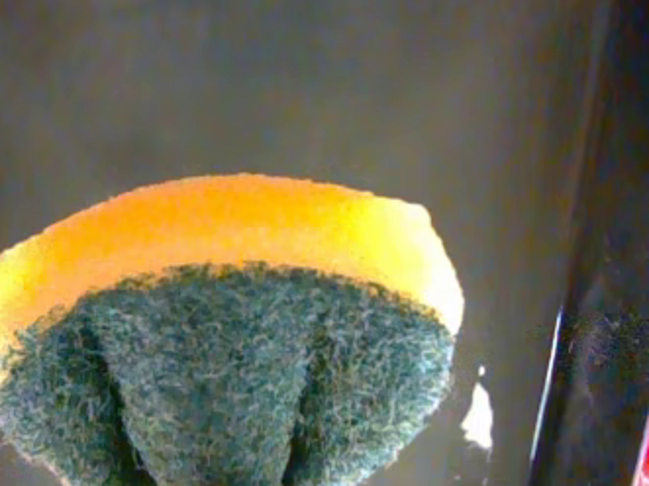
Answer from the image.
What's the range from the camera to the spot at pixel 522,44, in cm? 15.7 centimeters
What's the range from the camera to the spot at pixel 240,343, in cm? 6.2 centimeters
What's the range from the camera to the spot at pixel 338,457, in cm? 7.7 centimeters
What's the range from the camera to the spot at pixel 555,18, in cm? 15.6 centimeters
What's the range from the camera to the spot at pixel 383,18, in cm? 15.2 centimeters
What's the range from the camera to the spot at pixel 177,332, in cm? 6.1 centimeters
